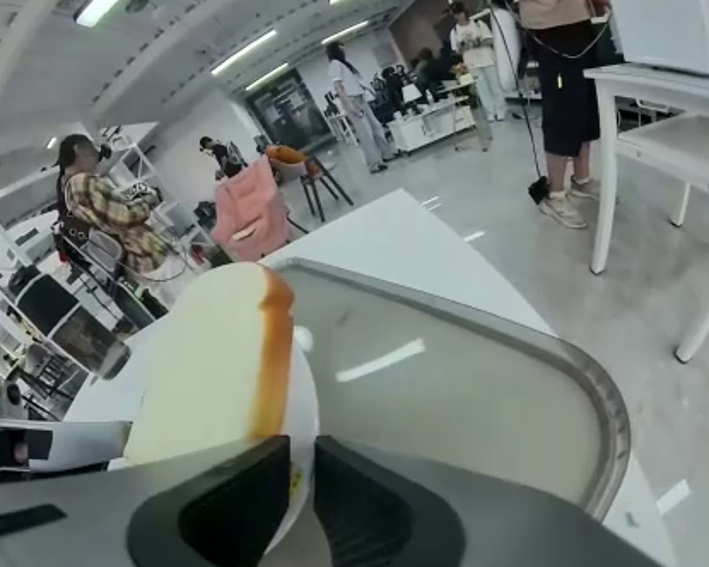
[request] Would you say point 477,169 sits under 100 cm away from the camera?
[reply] No.
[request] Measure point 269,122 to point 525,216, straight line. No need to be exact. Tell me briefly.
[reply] Estimated: 533 cm.
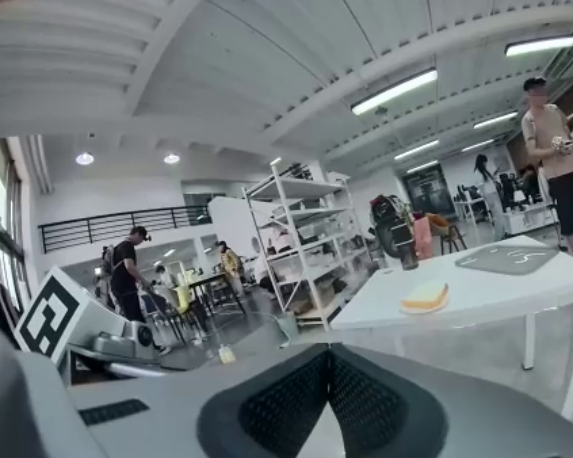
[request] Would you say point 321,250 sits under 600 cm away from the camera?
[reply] Yes.
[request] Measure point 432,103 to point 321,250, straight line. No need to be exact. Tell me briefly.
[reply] Estimated: 372 cm.
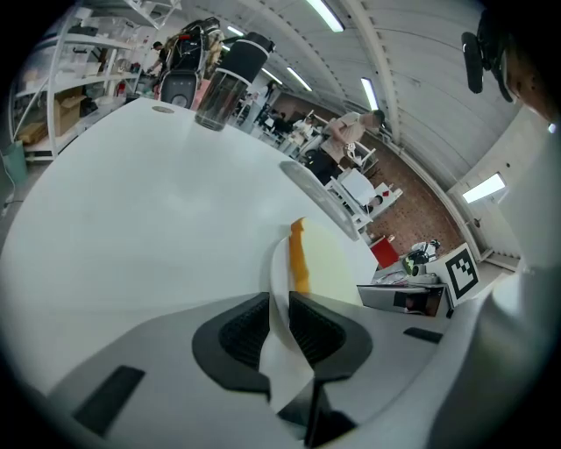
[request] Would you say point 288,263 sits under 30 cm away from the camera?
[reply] Yes.
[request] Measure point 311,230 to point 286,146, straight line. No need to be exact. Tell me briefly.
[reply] Estimated: 368 cm.
